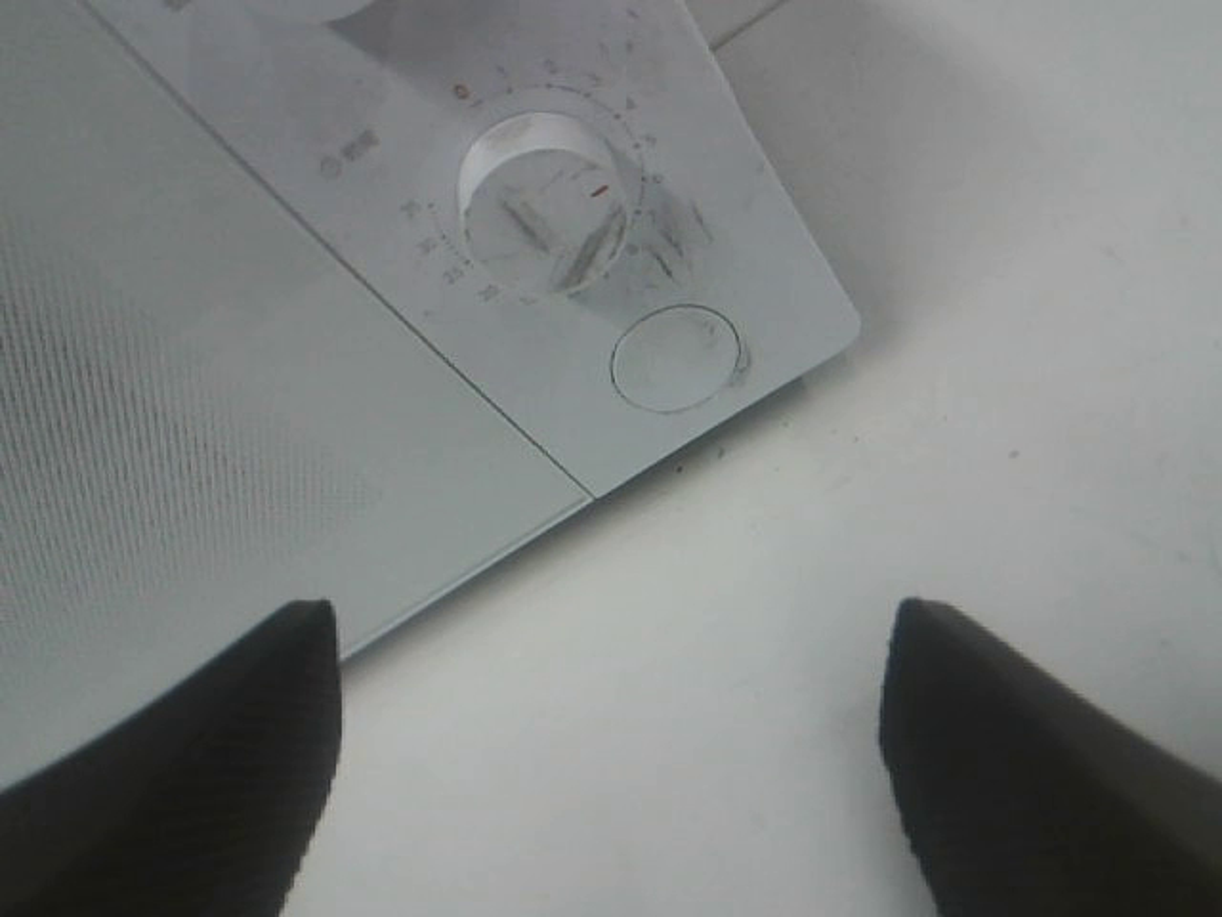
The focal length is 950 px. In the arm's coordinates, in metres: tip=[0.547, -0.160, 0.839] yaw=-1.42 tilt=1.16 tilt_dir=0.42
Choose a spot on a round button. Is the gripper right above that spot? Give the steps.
Round button: pixel (676, 358)
Where the gripper would land: (892, 891)
Offset right in the image ≈ -0.019 m
Offset up in the image ≈ 0.126 m
Image right, in the arm's axes = (cos(yaw), sin(yaw)) = (cos(-1.42), sin(-1.42)) = (0.150, -0.989)
Image up, in the arm's axes = (-sin(yaw), cos(yaw)) = (0.989, 0.150)
Move = offset right * image right + offset up * image up = -0.019 * (0.150, -0.989) + 0.126 * (0.989, 0.150) = (0.122, 0.038) m
Target = tip + move = (0.547, -0.160) + (0.122, 0.038) = (0.669, -0.122) m
Distance to move = sqrt(0.122^2 + 0.038^2) = 0.128 m
Lined up (within 0.02 m)? 0.128 >= 0.02, so no
